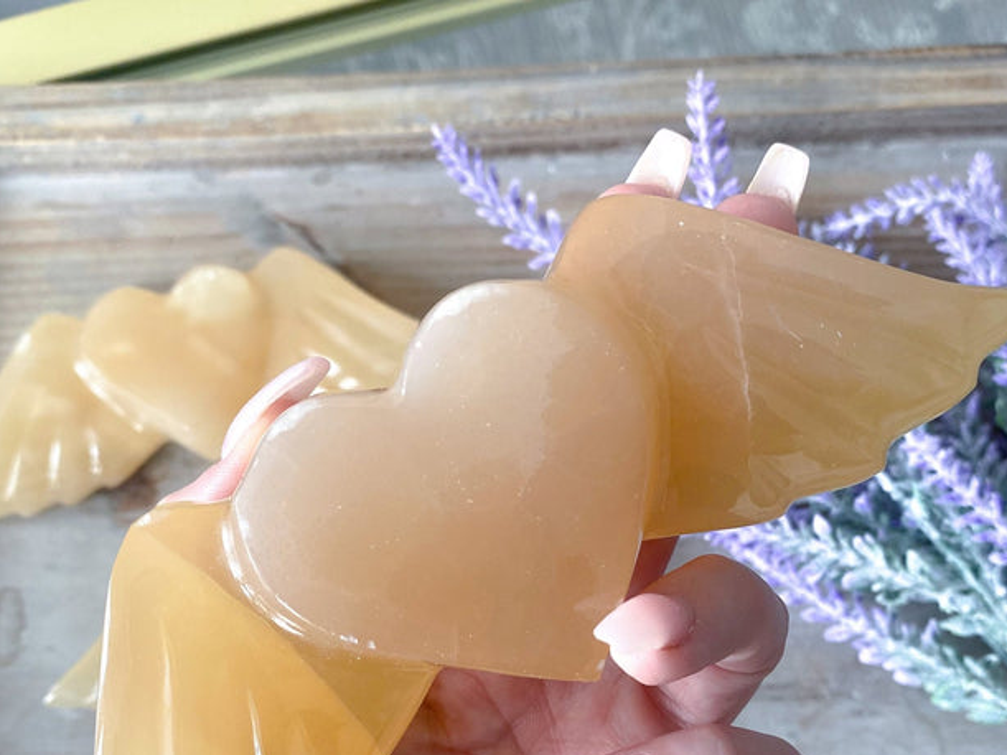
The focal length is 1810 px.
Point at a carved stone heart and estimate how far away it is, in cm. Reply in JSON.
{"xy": [463, 493], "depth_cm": 25.9}
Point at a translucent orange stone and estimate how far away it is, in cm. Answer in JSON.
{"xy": [480, 518], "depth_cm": 25.9}
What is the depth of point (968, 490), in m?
0.331
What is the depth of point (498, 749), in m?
0.308
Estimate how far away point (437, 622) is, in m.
0.262
